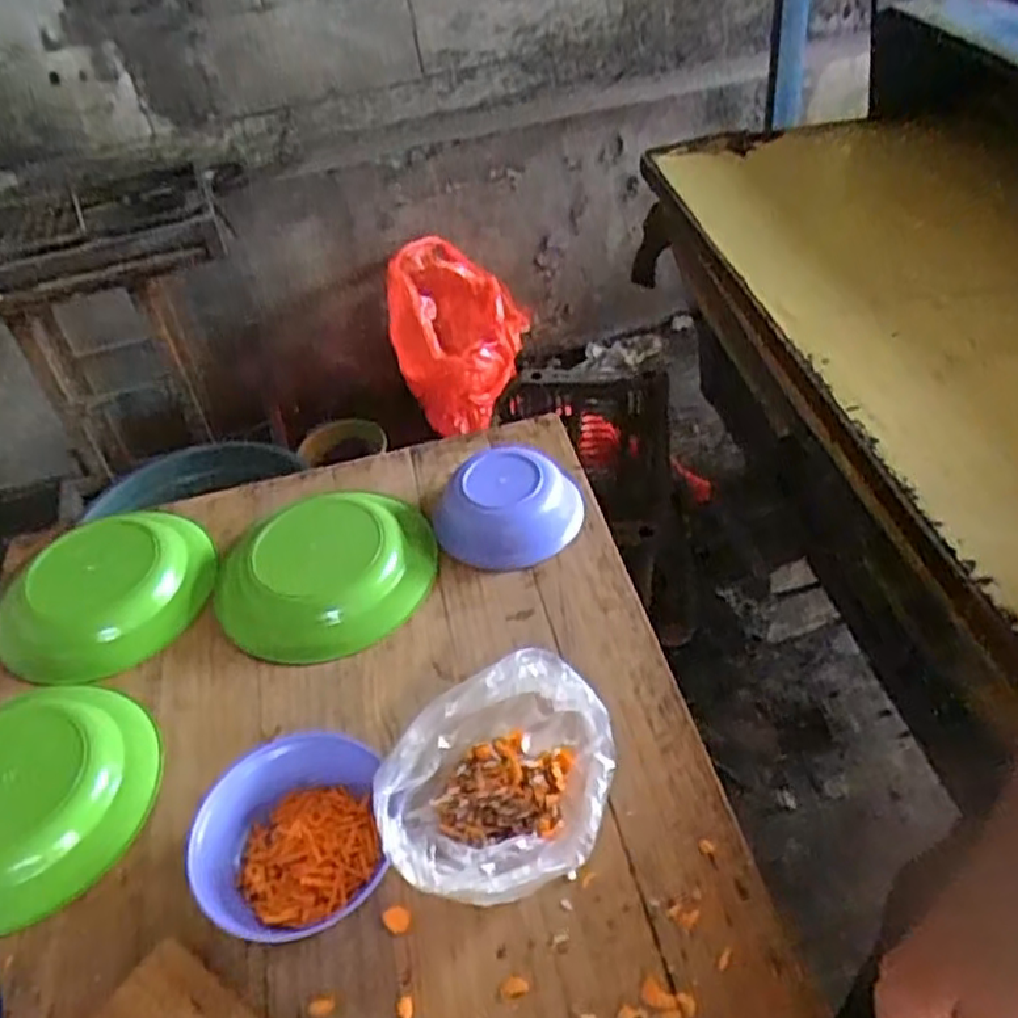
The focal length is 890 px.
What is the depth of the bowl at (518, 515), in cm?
86.6
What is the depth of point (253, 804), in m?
0.610
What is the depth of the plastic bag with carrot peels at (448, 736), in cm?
62.9
